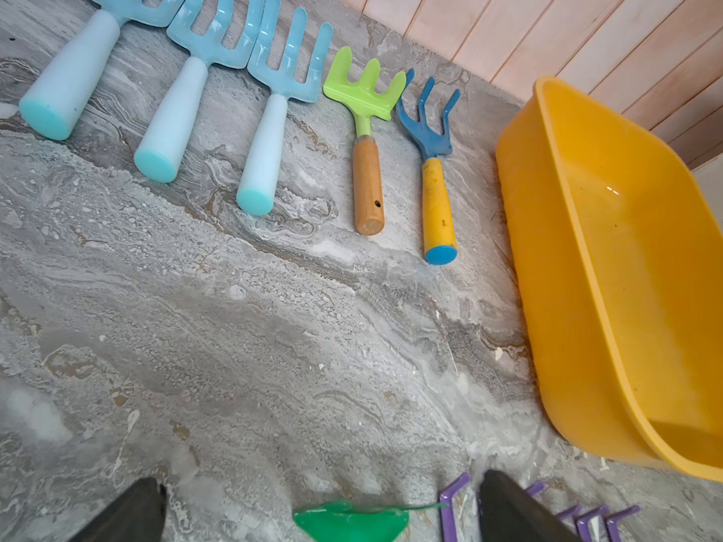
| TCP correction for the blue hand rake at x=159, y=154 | Left by 10.0 cm and up by 7.0 cm. |
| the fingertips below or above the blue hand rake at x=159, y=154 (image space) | Below. |
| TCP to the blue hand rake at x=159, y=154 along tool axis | 15.9 cm. |
